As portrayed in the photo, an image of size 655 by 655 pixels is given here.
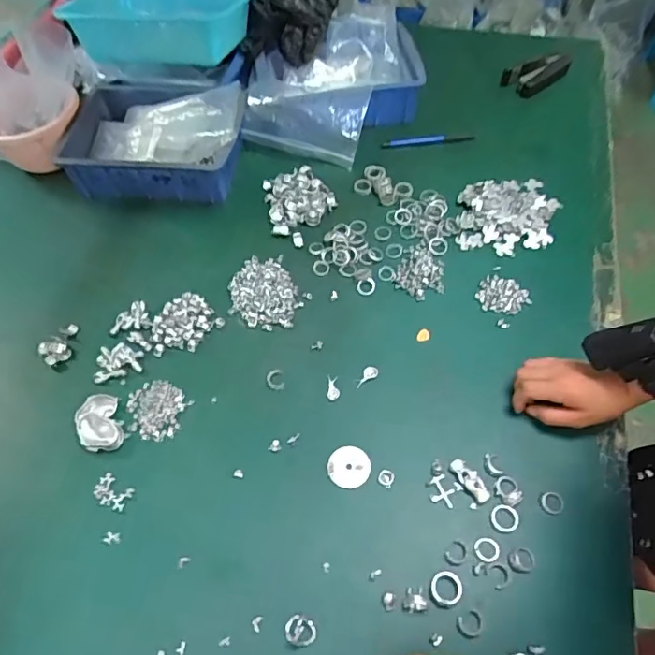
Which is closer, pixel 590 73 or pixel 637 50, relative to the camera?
pixel 590 73

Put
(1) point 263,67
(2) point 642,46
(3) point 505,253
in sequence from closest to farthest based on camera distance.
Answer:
1. (3) point 505,253
2. (1) point 263,67
3. (2) point 642,46

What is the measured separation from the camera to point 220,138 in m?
0.70

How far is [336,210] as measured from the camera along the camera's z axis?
0.73m

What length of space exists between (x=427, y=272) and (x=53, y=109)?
0.59 m

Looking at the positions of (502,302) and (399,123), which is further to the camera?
(399,123)

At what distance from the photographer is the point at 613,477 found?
52.0 cm

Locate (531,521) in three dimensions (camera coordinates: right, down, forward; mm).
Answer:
(194, 185, 500)

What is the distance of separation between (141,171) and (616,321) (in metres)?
0.64

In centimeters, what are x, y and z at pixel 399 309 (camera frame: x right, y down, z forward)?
(8.8, -2.2, 64.3)

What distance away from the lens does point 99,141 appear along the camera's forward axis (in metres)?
0.78

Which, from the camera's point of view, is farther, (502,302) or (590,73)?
(590,73)

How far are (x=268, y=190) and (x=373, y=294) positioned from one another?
234 millimetres

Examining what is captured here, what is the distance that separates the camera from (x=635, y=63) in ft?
6.96

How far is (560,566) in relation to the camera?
47.7 centimetres

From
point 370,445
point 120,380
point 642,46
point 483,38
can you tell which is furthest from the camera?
point 642,46

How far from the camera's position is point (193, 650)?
460 millimetres

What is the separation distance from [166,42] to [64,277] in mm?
382

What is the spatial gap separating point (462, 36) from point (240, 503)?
0.87 metres

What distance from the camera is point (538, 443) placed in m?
0.54

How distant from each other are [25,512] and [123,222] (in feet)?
1.28

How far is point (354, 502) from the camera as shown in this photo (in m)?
0.52

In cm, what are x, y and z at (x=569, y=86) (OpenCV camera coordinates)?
(39.1, -39.0, 85.0)
